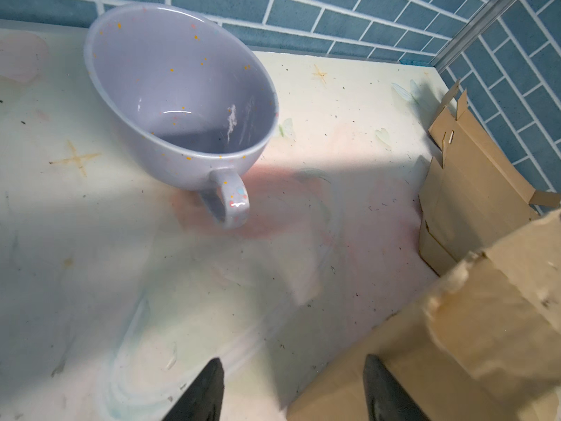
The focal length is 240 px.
Input: camera to pixel <137, 241> distance pls
I need it in cm.
Output: 18.3
Input: Of pixel <275, 339> and pixel <375, 360>, which one is farther from the camera?
Output: pixel <275, 339>
Input: What depth does the camera see pixel <142, 144> at? I need it in cm.
Output: 14.1
Input: Depth ordering question: pixel <22, 62> in front of pixel <17, 259> relative to the camera?
Output: no
Input: I need the actual distance from pixel <142, 144> to pixel <137, 241>, not the on-screen one. I need it in cm.
Output: 7.7
Input: Say the depth of pixel <74, 229>. I need it in cm.
Output: 17.1
Input: What's the length of the vector from pixel <17, 259> to pixel <375, 360>? I need it in cm.
Output: 21.2
